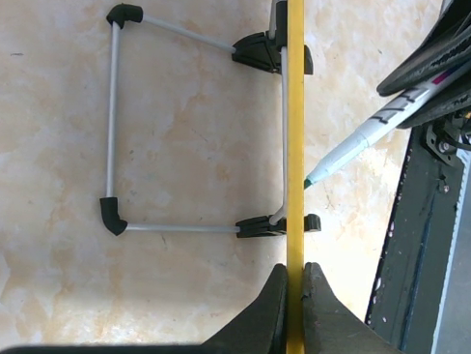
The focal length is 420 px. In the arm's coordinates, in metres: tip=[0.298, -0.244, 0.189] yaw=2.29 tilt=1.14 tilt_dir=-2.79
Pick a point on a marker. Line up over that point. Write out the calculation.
Marker: at (414, 98)
Where the gripper would land: (141, 275)
Error right in the picture ≈ 0.048 m
Error up in the picture ≈ 0.073 m
Picture right, in the arm's axes = (cos(yaw), sin(yaw)) = (cos(2.29), sin(2.29)) = (-0.659, 0.752)
Picture up, in the arm's axes = (-sin(yaw), cos(yaw)) = (-0.752, -0.659)
Move = error right × picture right + error up × picture up = 0.048 × (-0.659, 0.752) + 0.073 × (-0.752, -0.659) = (-0.087, -0.012) m
Target = tip + move = (0.298, -0.244) + (-0.087, -0.012) = (0.211, -0.256) m
Length of the move = √((-0.087)² + (-0.012)²) = 0.088 m
Already lined up (within 0.02 m)? 0.088 ≥ 0.02, so no
